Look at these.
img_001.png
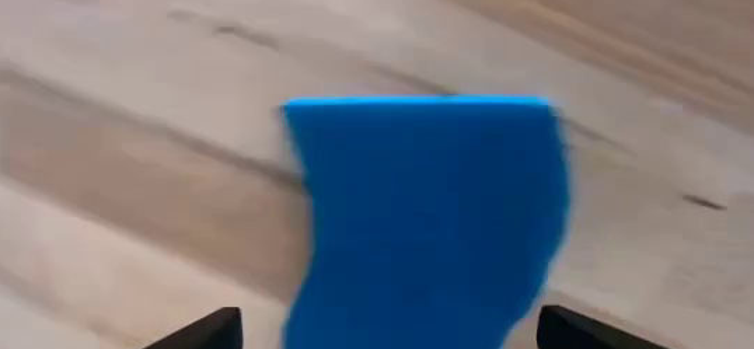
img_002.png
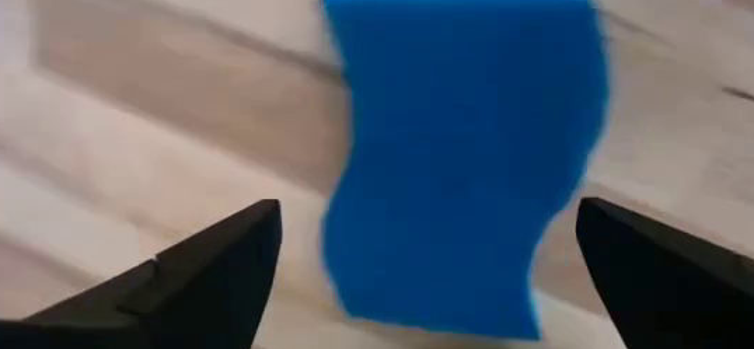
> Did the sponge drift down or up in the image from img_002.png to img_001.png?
down
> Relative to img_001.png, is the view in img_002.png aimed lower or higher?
lower
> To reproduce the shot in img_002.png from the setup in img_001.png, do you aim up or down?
down
